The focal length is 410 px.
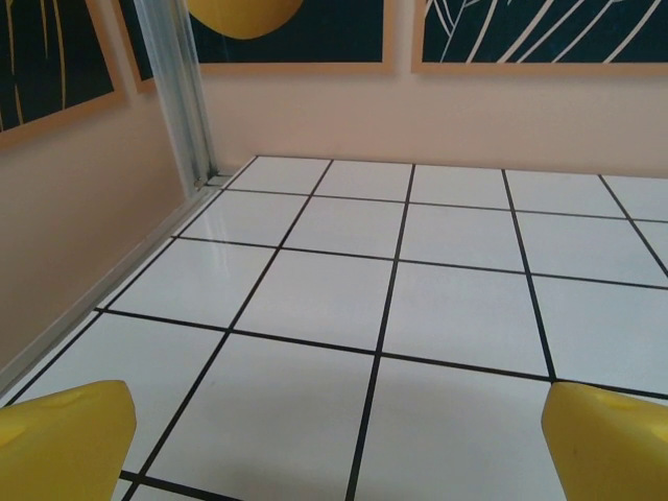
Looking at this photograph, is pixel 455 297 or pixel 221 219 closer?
pixel 455 297

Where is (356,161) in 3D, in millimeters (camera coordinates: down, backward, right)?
(-112, -507, 30)

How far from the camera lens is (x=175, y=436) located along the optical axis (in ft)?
0.69

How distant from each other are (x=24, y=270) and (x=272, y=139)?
0.30 metres

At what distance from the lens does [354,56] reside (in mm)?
446

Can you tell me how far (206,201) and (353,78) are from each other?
0.21m

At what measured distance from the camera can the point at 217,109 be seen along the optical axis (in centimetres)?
51.3

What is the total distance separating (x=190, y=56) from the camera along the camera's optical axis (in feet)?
1.56

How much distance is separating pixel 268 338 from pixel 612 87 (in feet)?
1.35

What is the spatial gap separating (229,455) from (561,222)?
0.33m

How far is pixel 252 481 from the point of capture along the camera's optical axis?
191 millimetres

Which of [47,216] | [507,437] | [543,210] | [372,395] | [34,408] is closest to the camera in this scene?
[34,408]

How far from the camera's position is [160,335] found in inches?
10.77

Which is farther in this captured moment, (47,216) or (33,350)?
(47,216)

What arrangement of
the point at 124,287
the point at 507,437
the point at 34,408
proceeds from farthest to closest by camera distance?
the point at 124,287
the point at 507,437
the point at 34,408

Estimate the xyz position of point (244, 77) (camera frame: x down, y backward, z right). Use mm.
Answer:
(-206, -484, -103)

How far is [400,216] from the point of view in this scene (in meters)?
0.39

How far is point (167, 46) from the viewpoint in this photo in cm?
45.4

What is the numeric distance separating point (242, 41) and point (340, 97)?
0.415 ft

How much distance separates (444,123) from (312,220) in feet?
0.65

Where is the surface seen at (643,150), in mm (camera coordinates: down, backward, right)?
(-108, -432, 329)

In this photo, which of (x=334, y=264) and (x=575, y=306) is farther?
(x=334, y=264)

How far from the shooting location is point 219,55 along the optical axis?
47.7 cm
